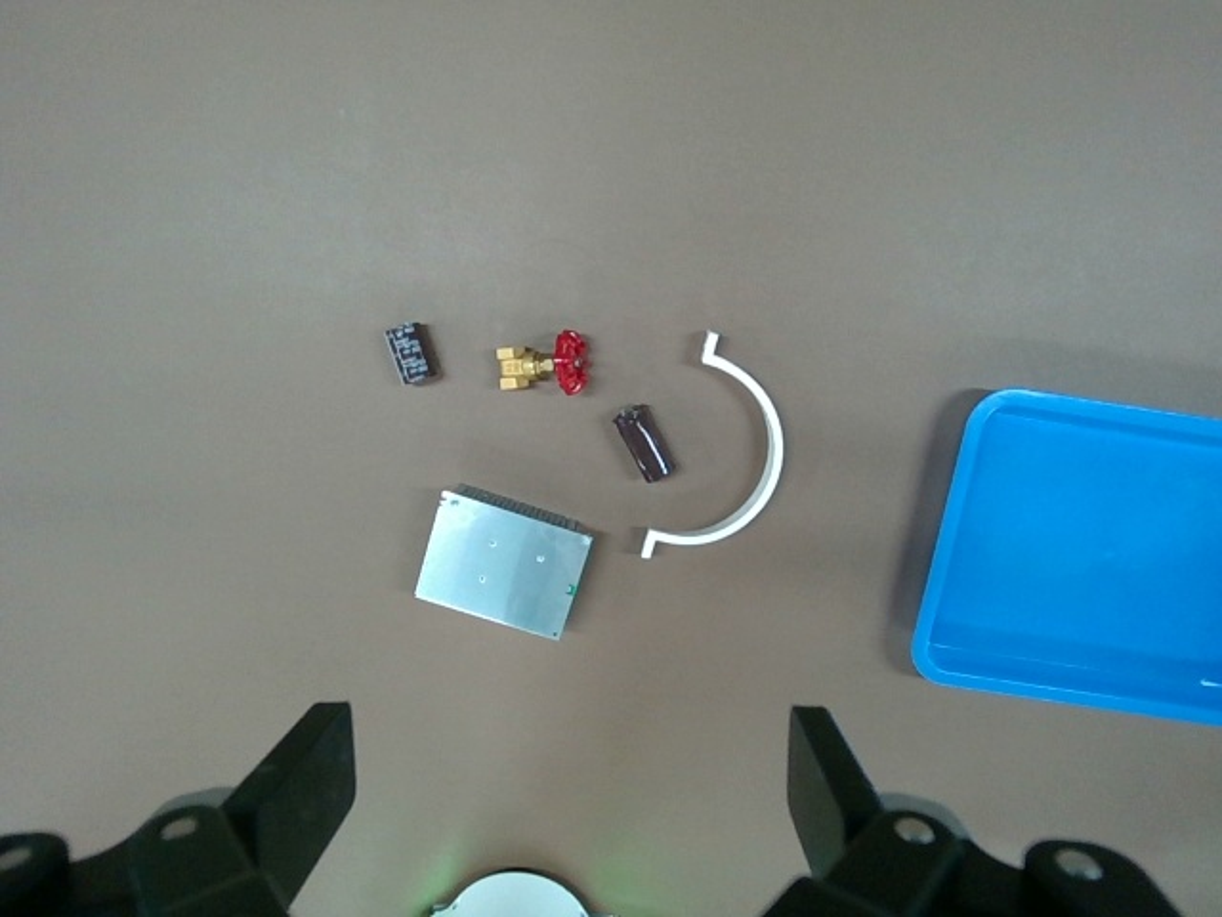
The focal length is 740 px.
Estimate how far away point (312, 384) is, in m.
0.634
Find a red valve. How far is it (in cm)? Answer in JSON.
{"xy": [569, 344], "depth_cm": 58.7}
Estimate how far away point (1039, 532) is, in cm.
64.6
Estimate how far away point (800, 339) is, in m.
0.620
